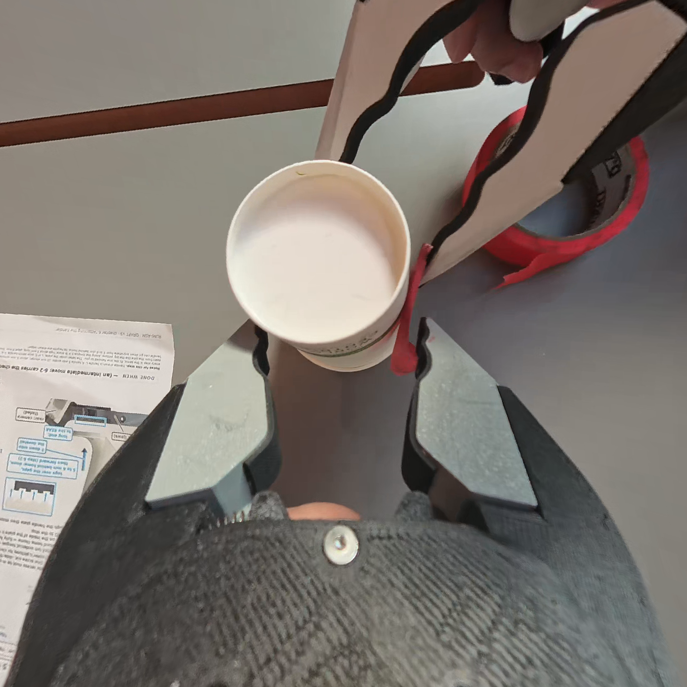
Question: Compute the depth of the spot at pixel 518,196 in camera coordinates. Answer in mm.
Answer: approximately 103 millimetres

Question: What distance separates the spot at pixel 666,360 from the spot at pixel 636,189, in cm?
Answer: approximately 10.7 centimetres

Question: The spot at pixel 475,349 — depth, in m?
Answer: approximately 0.194 metres

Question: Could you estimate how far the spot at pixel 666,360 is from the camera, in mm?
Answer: approximately 182 millimetres

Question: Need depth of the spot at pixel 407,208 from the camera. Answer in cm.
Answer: approximately 20.3 centimetres

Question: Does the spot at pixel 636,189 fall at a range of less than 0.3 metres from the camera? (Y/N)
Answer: Y

